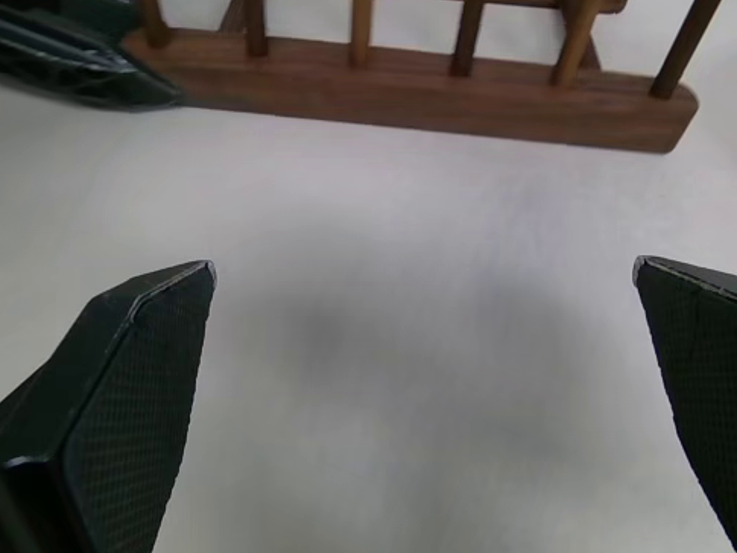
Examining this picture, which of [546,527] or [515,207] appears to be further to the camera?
[515,207]

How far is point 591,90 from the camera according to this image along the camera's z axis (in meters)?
0.209

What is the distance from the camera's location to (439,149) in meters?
0.211

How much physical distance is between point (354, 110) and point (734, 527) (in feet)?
0.567

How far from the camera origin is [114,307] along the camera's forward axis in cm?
7.5

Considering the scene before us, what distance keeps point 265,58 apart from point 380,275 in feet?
0.303

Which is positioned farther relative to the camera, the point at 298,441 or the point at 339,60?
the point at 339,60

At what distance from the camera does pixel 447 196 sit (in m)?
0.199

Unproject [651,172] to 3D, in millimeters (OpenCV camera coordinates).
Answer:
(100, -37, 211)

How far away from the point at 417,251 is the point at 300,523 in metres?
0.085

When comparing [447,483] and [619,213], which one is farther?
[619,213]

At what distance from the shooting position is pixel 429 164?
20.7 centimetres

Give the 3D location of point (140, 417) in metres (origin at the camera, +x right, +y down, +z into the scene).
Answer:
(-0.027, 0.017, 0.072)

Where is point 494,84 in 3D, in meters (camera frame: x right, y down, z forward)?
(0.044, -0.068, 0.207)

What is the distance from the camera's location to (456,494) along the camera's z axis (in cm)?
14.6

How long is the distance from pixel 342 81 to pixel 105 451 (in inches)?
6.55

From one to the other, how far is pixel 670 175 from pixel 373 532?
0.519 ft

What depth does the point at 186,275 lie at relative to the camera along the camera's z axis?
0.300 ft

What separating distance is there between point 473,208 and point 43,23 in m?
0.157

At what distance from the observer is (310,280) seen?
17.8 centimetres

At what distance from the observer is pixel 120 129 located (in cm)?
20.7
